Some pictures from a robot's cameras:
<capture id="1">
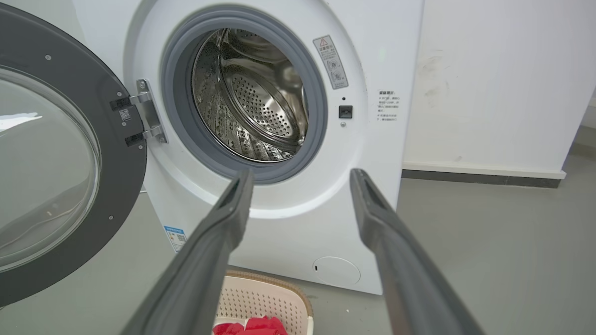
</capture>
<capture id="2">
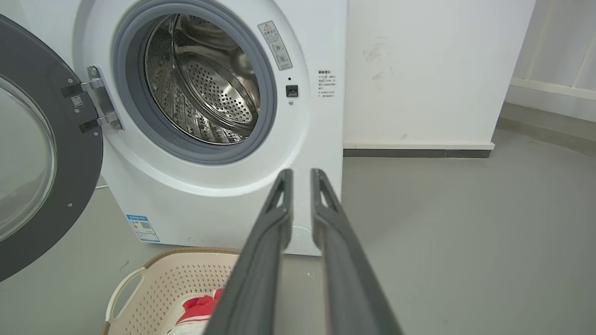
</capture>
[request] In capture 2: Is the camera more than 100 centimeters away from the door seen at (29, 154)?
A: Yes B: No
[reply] B: No
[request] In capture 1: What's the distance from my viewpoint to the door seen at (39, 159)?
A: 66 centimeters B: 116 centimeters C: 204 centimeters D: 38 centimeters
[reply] D: 38 centimeters
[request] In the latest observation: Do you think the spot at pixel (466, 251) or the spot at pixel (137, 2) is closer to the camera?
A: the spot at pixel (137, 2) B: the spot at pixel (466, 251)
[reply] A: the spot at pixel (137, 2)
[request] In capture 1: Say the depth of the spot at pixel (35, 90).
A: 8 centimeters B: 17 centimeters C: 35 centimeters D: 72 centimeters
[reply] C: 35 centimeters
